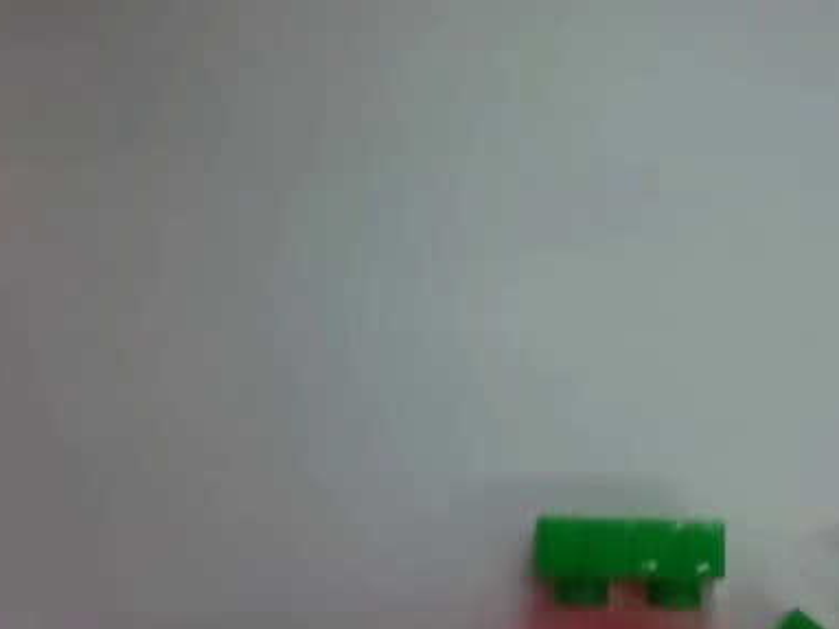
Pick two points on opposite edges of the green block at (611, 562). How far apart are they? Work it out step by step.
Physical size ≈ 3.1 cm
Opposite edges: (531, 561), (723, 565)
Size in pixels = √((723 − 531)² + (565 − 561)²) = 192 px
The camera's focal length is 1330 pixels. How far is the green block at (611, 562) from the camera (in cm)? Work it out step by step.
Depth = focal length × physical size ÷ size in pixels = 1330 × 3.1 ÷ 192 = 21.5 cm
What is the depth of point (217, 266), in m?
0.253
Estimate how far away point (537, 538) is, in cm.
22.1
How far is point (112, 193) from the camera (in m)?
0.258
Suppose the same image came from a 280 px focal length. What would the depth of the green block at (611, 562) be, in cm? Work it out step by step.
Depth = focal length × physical size ÷ size in pixels = 280 × 3.1 ÷ 192 = 4.5 cm
